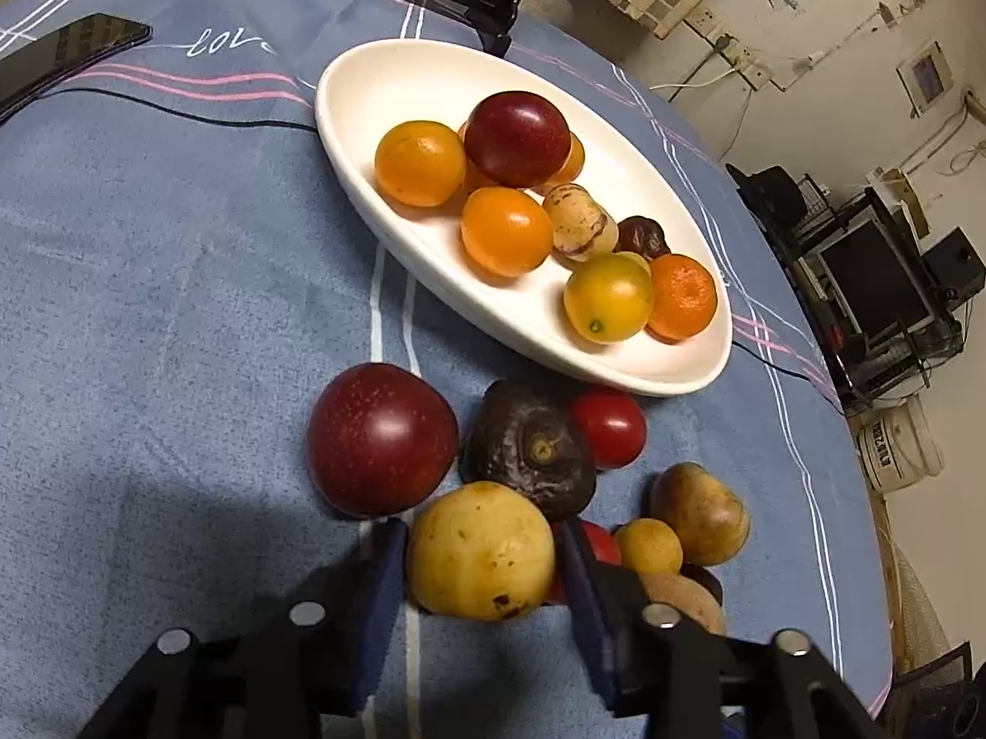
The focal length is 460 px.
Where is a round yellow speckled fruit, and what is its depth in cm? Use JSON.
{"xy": [481, 552], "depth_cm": 10.1}
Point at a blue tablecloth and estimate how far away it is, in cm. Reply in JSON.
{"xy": [109, 312], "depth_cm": 10.2}
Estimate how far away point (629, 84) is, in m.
0.497
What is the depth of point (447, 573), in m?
0.101
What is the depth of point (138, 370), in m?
0.102
